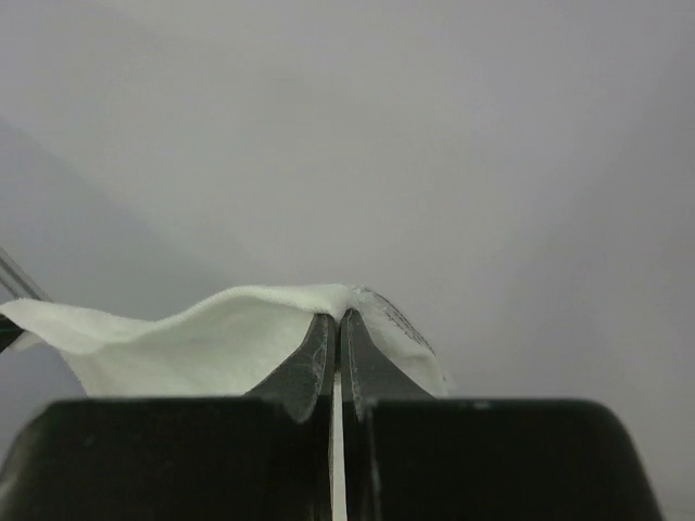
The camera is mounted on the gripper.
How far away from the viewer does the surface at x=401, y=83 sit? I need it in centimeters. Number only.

27.5

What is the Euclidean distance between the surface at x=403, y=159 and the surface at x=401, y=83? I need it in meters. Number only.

0.054

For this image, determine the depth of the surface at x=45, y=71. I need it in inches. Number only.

15.5

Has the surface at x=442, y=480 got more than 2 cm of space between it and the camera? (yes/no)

yes

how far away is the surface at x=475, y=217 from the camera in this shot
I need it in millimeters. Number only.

315

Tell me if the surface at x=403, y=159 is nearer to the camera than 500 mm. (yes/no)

yes

